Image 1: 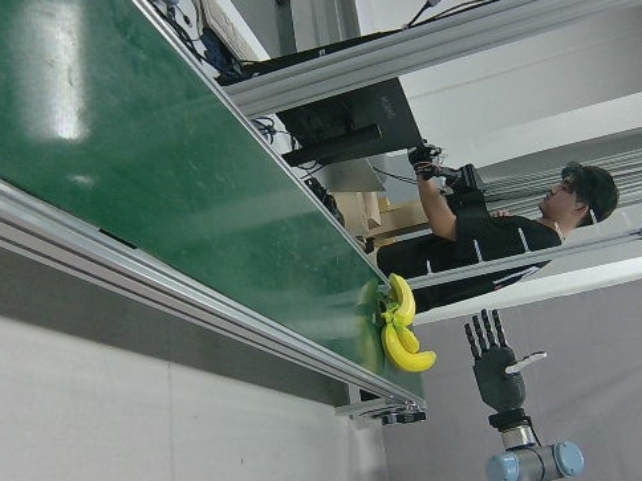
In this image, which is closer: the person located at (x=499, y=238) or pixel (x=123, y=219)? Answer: pixel (x=123, y=219)
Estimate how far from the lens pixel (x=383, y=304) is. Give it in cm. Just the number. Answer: 142.6
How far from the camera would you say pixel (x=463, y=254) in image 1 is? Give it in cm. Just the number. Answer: 209.2
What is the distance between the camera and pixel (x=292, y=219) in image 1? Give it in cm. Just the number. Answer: 91.1
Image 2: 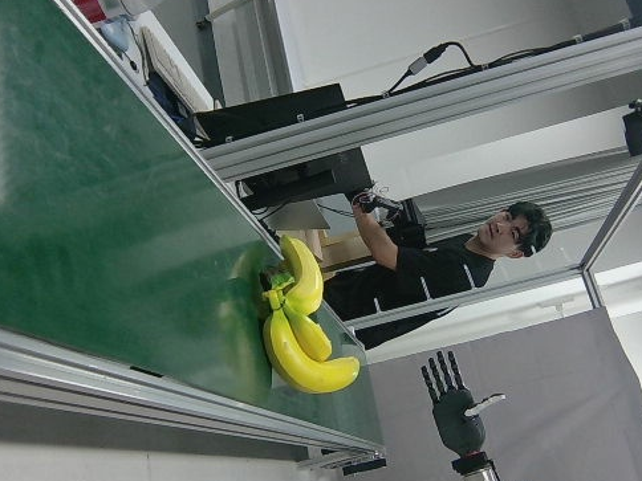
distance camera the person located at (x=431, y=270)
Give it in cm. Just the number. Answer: 199.2
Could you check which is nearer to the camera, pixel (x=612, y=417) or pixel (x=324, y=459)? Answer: pixel (x=324, y=459)
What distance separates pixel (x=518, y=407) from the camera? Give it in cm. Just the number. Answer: 177.3
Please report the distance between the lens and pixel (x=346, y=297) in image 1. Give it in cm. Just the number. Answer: 111.9
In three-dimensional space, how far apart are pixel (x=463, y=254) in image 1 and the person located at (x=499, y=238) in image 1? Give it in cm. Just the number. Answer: 13.7
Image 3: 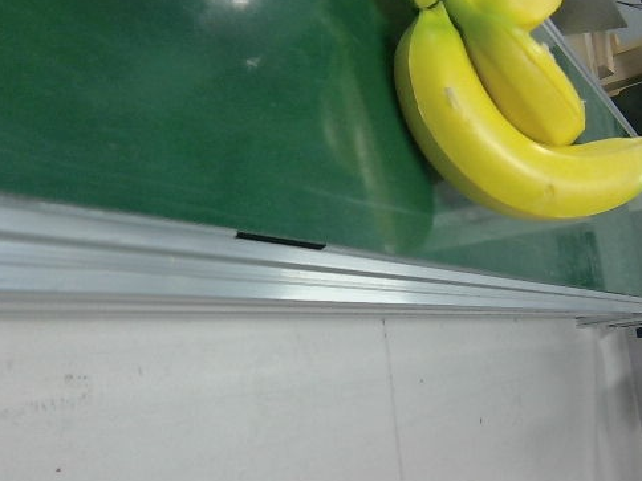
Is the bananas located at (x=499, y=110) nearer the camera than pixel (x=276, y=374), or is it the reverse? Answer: bananas located at (x=499, y=110)
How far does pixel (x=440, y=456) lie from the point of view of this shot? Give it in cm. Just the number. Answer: 68.1
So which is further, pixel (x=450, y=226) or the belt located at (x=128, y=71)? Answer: pixel (x=450, y=226)
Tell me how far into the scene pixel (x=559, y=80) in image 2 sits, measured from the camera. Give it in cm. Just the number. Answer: 83.1
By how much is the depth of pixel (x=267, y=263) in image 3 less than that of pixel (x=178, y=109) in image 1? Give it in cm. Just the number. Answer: 43.5
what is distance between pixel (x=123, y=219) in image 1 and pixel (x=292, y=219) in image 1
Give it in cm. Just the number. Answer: 42.7
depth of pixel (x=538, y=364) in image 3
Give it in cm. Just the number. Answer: 99.1
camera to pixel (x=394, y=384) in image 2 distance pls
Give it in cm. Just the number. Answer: 189.8
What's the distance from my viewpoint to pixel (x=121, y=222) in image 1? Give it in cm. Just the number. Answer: 49.5
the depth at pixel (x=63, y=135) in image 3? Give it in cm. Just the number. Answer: 15.2
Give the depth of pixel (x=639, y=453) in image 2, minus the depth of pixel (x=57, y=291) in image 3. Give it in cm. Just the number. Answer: 149.7
